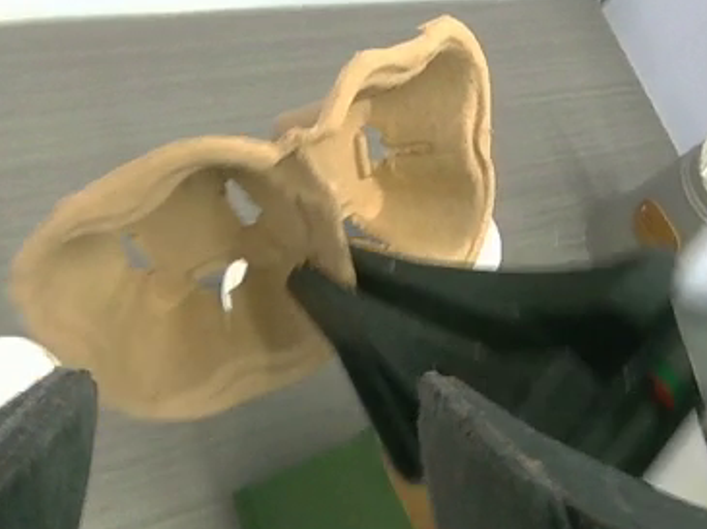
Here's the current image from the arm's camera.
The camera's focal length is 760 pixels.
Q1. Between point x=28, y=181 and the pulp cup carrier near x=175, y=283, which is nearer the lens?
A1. the pulp cup carrier near x=175, y=283

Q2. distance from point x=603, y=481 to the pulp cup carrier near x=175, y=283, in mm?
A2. about 215 mm

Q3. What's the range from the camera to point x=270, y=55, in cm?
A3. about 79.2 cm

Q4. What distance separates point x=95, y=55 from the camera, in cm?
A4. about 70.8 cm

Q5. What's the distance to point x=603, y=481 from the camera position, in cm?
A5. about 9.2 cm

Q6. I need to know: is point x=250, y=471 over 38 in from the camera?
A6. no

